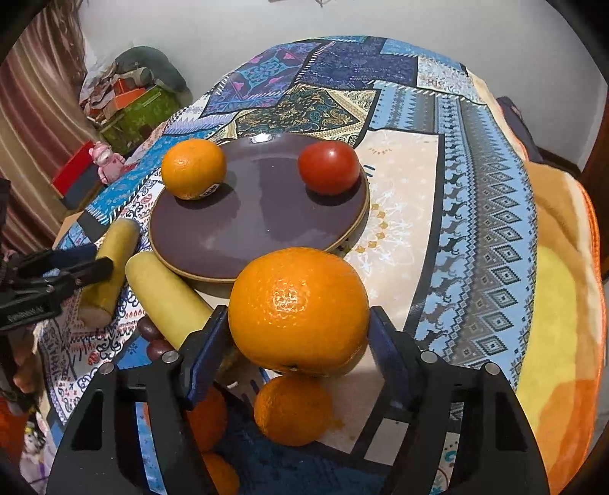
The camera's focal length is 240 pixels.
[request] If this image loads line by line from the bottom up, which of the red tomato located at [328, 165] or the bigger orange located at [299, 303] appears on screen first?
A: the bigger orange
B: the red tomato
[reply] A
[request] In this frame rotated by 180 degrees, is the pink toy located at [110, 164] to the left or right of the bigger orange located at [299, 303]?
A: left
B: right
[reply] B
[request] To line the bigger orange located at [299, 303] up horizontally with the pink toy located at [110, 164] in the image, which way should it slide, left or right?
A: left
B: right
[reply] A
